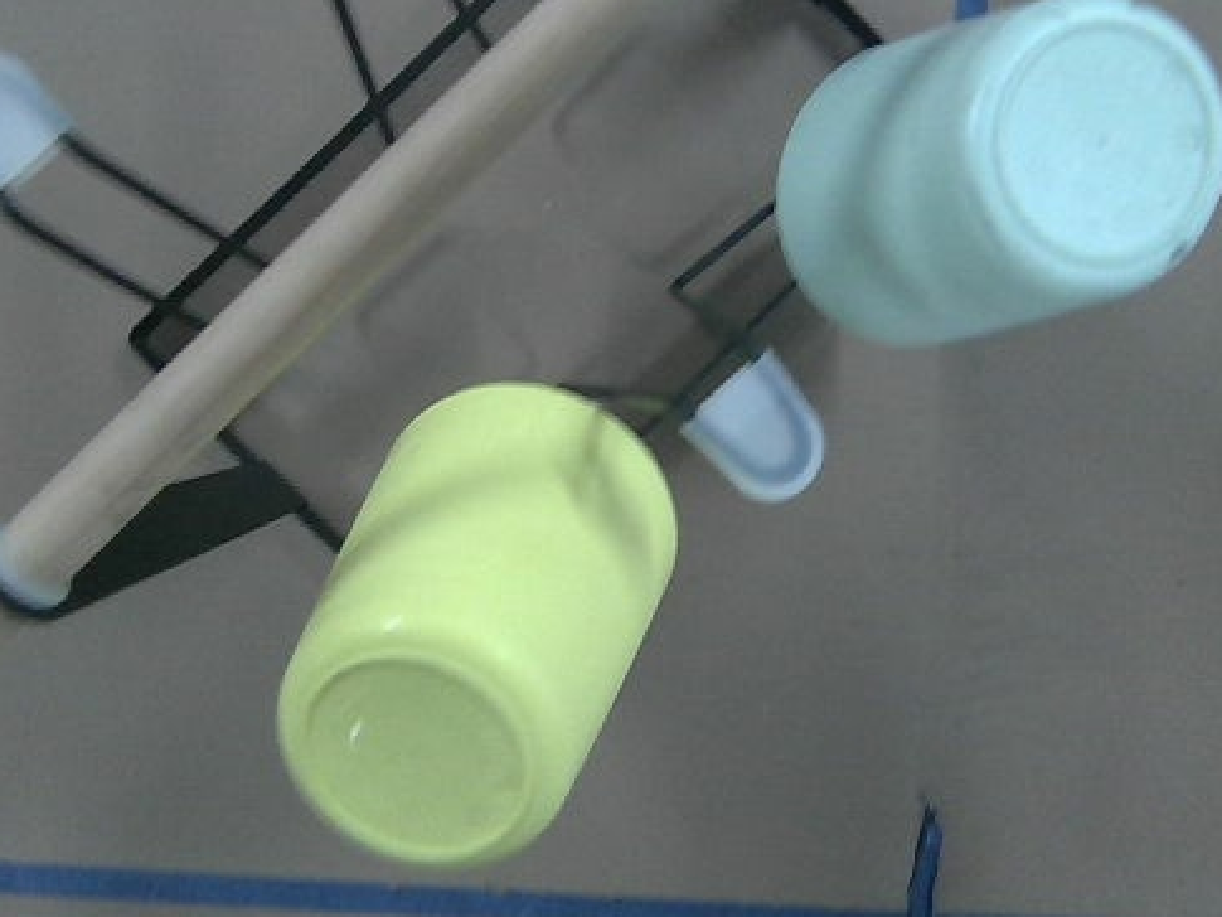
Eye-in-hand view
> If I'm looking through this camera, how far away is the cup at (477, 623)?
~21.8 centimeters.
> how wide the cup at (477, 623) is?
~6.3 centimeters.
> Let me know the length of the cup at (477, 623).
~10.5 centimeters.
